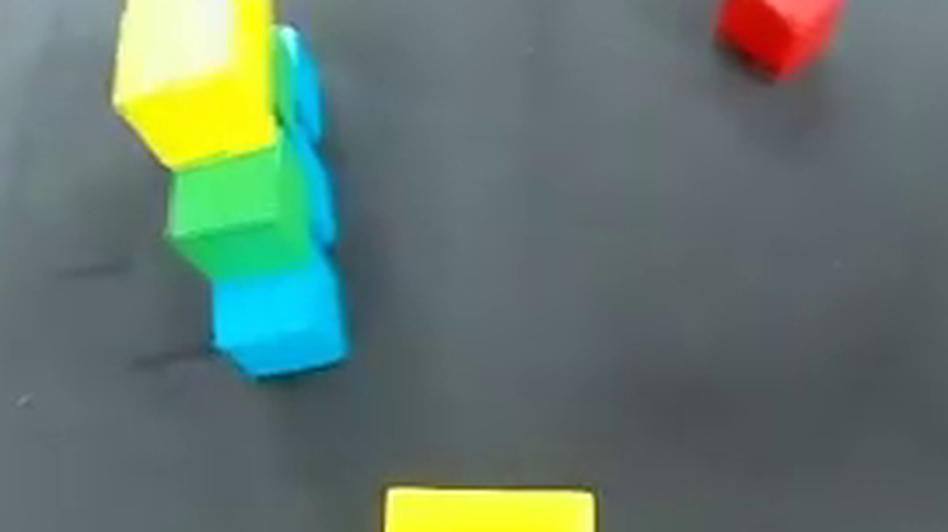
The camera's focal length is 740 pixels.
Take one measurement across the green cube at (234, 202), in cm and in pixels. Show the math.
Physical size ≈ 3.1 cm
Edges: (224, 159), (253, 275)
Size in pixels = √((253 − 224)² + (275 − 159)²) = 120 px
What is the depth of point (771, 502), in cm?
19.5
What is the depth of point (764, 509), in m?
0.20
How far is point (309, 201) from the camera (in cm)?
20.7
